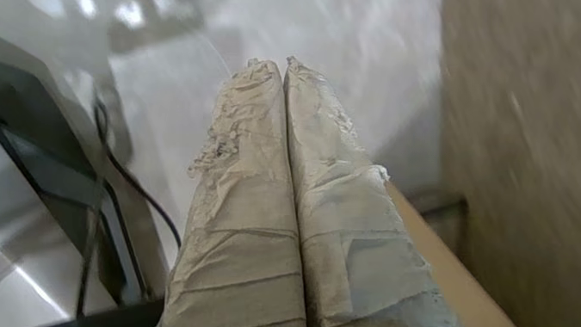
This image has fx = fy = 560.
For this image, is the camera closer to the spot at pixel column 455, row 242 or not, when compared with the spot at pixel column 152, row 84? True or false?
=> false
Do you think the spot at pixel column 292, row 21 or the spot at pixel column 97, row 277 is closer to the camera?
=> spot at pixel column 97, row 277
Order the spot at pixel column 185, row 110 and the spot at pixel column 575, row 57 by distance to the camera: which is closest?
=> spot at pixel column 575, row 57
